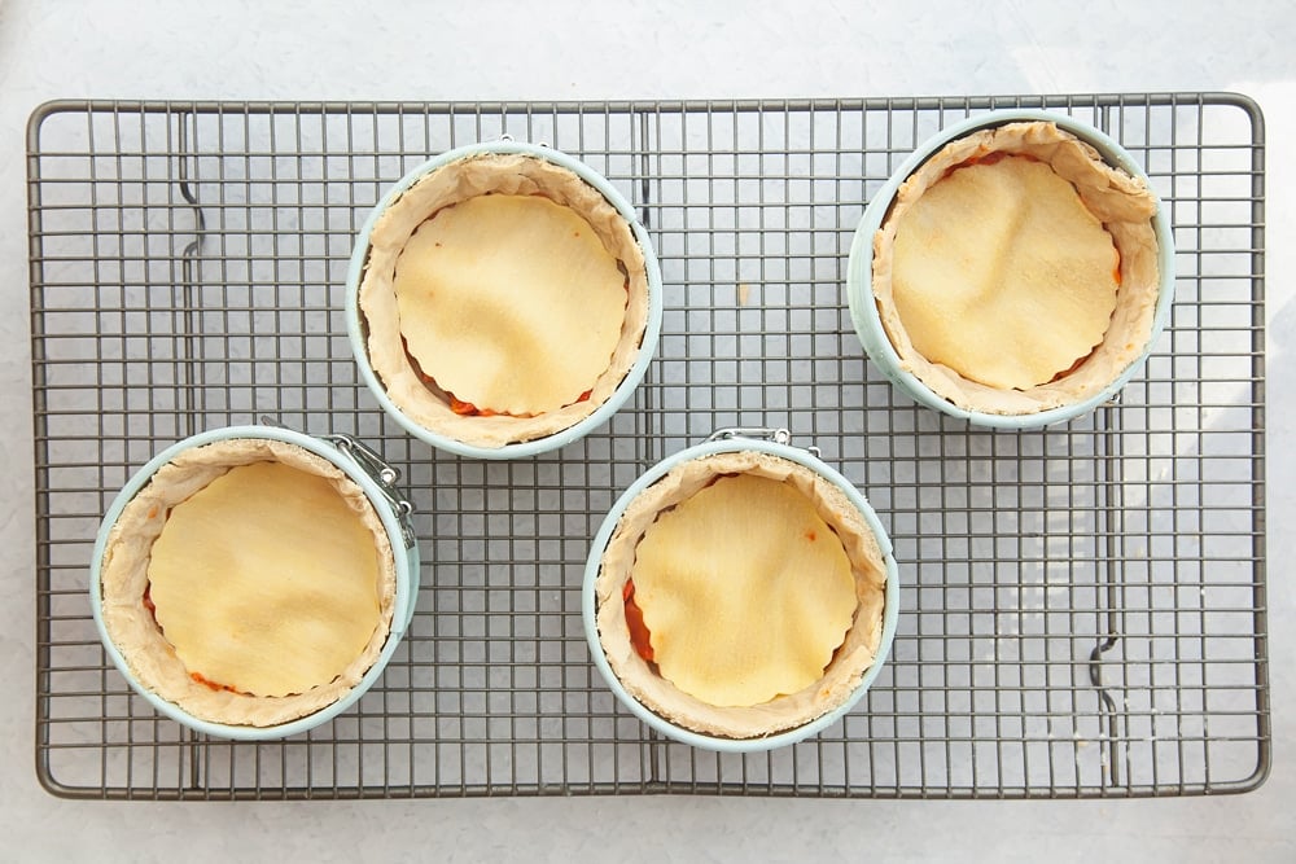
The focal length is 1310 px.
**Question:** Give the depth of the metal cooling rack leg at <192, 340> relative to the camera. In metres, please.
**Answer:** 0.482 metres

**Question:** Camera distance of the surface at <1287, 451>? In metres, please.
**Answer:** 0.520 metres

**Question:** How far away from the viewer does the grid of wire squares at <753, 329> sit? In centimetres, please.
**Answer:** 49.4 centimetres

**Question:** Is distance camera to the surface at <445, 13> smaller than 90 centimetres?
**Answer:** yep

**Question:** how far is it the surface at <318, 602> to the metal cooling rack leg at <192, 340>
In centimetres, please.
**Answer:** 11.2 centimetres

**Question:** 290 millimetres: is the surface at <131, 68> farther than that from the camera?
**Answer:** yep

